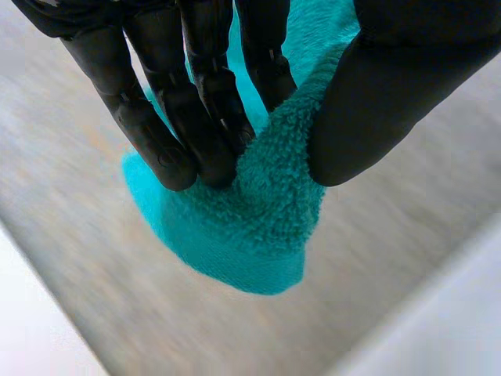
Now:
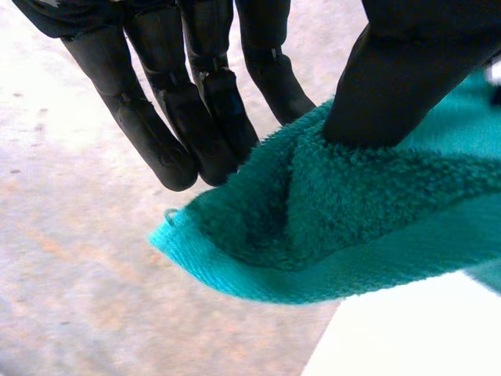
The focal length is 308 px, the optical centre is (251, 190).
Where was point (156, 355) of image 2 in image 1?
[166, 287]
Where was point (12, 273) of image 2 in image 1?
[45, 157]
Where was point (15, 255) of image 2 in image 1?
[52, 139]
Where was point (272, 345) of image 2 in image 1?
[297, 318]
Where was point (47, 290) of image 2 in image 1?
[74, 183]
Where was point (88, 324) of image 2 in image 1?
[105, 232]
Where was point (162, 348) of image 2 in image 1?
[174, 282]
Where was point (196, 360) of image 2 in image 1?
[207, 307]
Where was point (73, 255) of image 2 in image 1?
[107, 155]
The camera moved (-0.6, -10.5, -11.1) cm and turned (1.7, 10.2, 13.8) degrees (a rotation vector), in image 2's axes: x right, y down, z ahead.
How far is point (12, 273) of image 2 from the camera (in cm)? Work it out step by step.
Same point in image 1: (45, 157)
Lens distortion: small
Corrected for the turn = (45, 157) rotated by (-1.7, -10.2, -13.8) degrees = (-47, 227)
Disparity in x = -47 − 12 = -59 px
Pixels from centre = -47 − 251 = -298 px
Depth = (focal length × move right − pixels from centre × move ahead) ÷ disparity = (308 × (-0.6) − (-298) × (-11.1)) ÷ (-59) = (-184.8 − 3307.8) ÷ (-59) = -3492.6 ÷ (-59) = 59.2 cm
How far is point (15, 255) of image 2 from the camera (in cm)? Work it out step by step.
Same point in image 1: (52, 139)
Lens distortion: small
Corrected for the turn = (52, 139) rotated by (-1.7, -10.2, -13.8) degrees = (-43, 205)
Disparity in x = -43 − 15 = -58 px
Pixels from centre = -43 − 251 = -294 px
Depth = (focal length × move right − pixels from centre × move ahead) ÷ disparity = (308 × (-0.6) − (-294) × (-11.1)) ÷ (-58) = (-184.8 − 3263.4) ÷ (-58) = -3448.2 ÷ (-58) = 59.5 cm
